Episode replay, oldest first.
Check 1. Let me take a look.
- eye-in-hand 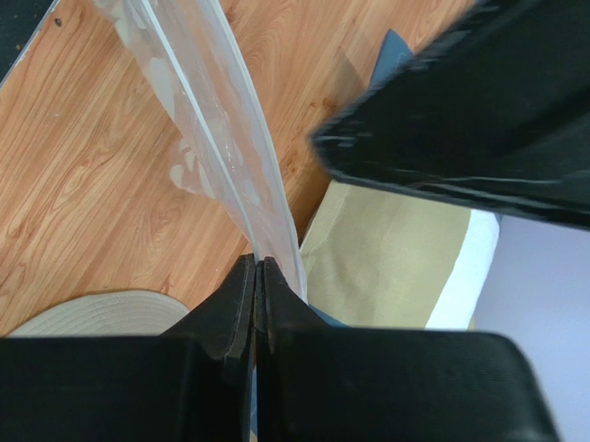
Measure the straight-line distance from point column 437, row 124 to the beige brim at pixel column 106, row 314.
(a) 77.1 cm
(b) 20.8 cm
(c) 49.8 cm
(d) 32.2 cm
d
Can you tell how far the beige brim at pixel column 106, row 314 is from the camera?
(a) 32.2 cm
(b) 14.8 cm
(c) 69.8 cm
a
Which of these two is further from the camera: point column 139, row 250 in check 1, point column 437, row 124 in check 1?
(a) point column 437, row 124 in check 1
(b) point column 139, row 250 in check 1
b
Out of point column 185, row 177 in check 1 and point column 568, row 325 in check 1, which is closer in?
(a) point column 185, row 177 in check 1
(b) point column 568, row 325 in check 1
a
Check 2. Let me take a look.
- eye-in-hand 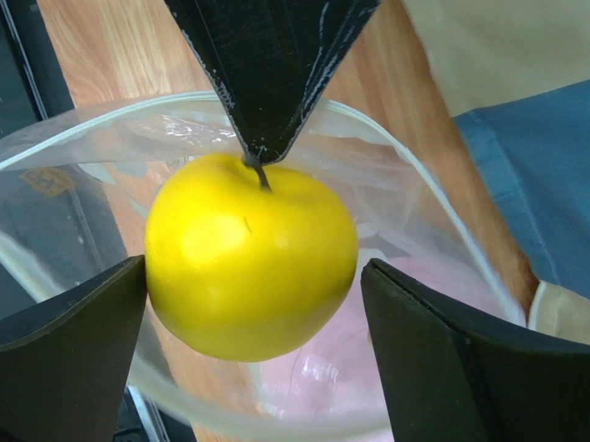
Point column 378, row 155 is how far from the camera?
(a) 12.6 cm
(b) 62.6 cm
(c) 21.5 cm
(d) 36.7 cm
d
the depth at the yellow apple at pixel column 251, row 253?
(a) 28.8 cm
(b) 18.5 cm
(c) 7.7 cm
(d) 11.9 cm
d
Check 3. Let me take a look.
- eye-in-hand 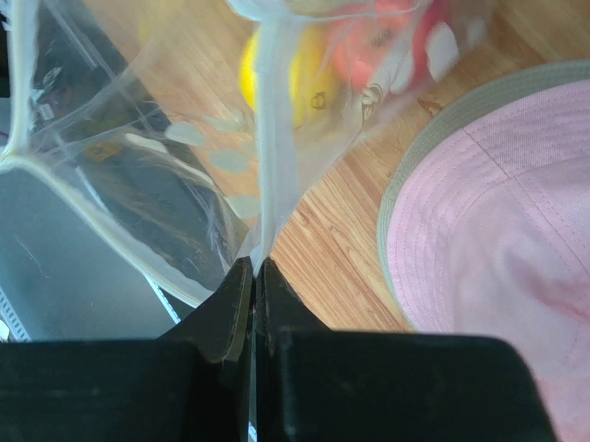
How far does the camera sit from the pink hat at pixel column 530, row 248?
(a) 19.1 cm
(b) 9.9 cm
a
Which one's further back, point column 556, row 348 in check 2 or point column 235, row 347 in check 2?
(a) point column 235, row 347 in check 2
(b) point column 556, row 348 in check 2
a
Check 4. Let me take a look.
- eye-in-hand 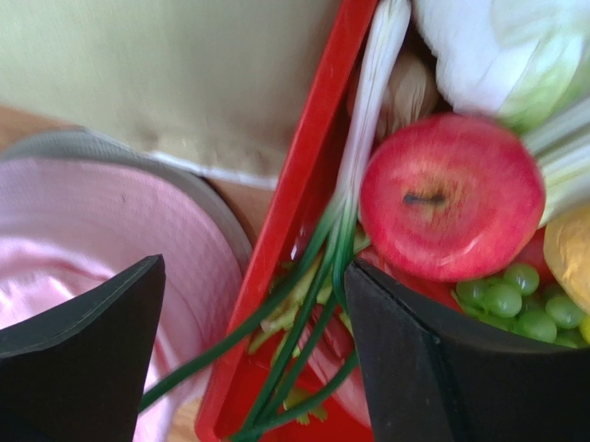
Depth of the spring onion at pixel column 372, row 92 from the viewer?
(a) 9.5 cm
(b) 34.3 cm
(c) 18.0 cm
c
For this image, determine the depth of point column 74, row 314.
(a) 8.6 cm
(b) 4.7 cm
a
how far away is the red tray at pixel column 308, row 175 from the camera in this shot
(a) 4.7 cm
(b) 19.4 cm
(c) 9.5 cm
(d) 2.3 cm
b
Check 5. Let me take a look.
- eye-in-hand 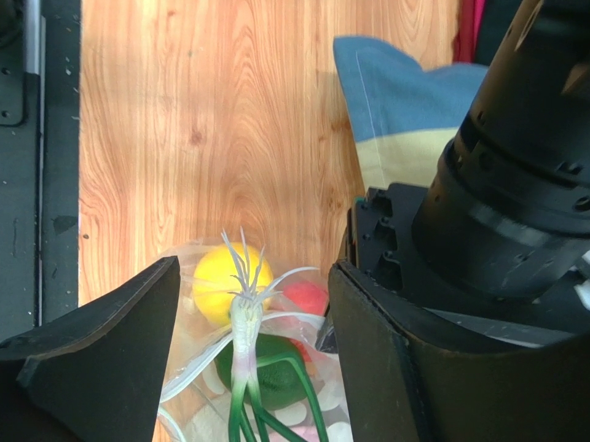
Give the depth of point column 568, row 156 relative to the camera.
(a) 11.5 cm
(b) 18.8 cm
a
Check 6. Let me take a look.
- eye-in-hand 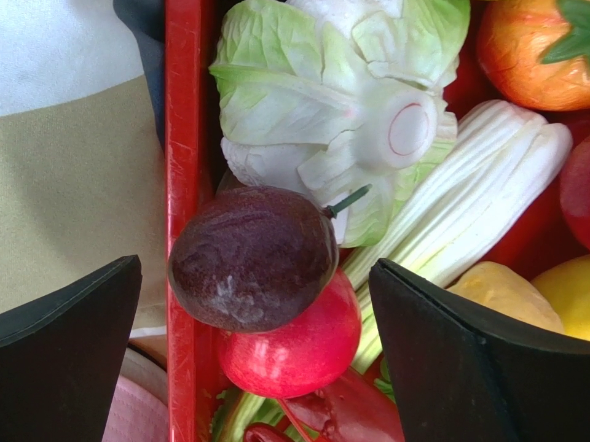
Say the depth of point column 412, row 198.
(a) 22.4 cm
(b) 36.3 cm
a
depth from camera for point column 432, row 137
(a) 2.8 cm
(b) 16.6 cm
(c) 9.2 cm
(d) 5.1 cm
b
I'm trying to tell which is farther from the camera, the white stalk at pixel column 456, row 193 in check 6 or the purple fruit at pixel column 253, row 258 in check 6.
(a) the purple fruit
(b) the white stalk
b
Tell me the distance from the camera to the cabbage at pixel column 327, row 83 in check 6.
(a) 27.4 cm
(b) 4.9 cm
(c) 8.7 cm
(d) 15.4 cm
d
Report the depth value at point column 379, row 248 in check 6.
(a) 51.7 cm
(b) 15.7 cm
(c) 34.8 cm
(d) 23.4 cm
d
